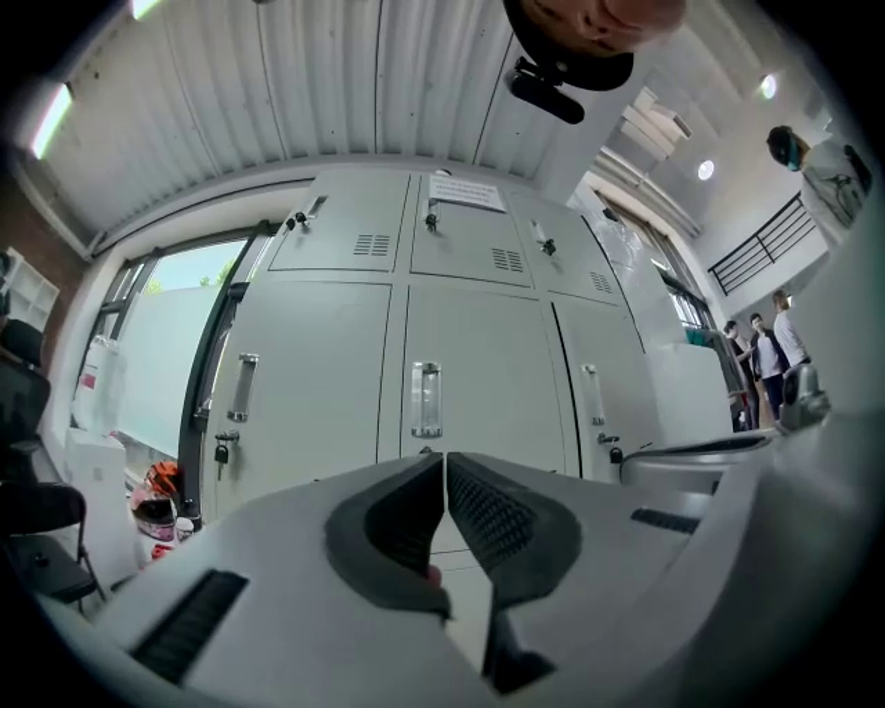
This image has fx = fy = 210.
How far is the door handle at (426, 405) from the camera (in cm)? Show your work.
Physical size ≈ 10.6 cm
Endpoints: (426, 362), (426, 437)
Size in pixels = 437 − 362 = 75 px
Depth = focal length × physical size / size in pixels = 210 × 10.6 / 75 = 29.7 cm
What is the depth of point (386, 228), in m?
0.40
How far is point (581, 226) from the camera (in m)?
0.57
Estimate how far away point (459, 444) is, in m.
0.27
